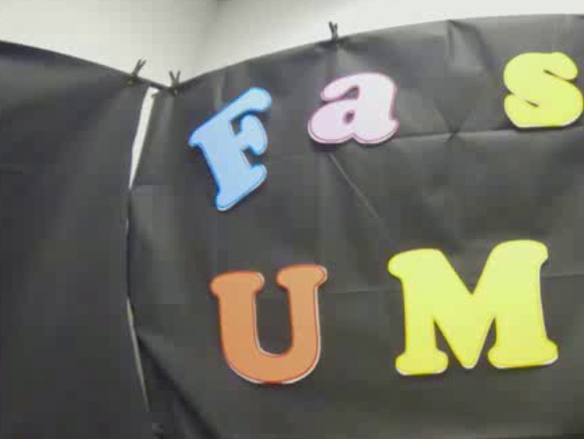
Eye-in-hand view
(1) Is the camera closer to pixel [511, 149] than to pixel [147, 326]?
Solution: Yes.
(2) Say the depth of pixel [484, 269]. A rough figure will do.
Solution: About 34 inches.
(3) Pixel [173, 151] is how far from the camera? A rough figure will do.
Solution: About 48 inches.
(4) Of the two, pixel [503, 430] and pixel [406, 391], which one is farther back?
Solution: Pixel [406, 391].
(5) How far does the camera sit from pixel [161, 404]? A rough figure will do.
Solution: About 41 inches.
